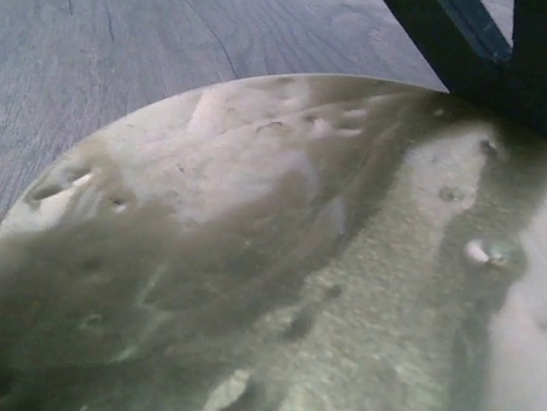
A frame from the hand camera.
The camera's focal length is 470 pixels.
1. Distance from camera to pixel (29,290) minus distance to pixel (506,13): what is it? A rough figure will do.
Close to -248 mm.
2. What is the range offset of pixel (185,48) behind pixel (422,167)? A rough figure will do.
About 239 mm further away.
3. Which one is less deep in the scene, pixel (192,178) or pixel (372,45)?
Pixel (192,178), it seems.
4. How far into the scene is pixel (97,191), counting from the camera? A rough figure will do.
Maybe 69 mm.
